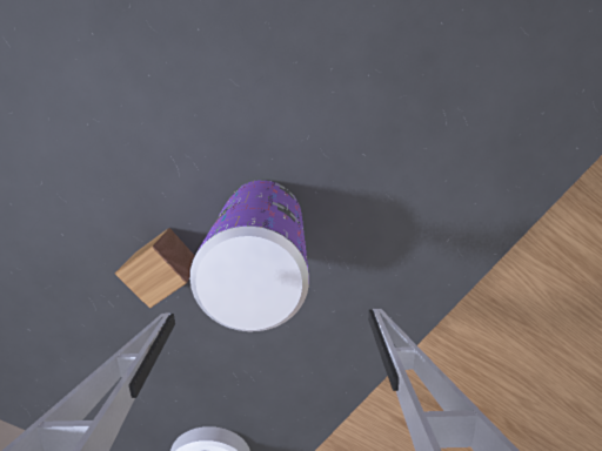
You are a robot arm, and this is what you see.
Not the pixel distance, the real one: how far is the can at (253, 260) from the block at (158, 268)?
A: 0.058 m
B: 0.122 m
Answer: B
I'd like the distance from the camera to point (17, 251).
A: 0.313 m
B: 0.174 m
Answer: A
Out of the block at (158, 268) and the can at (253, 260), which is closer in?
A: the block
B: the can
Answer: B
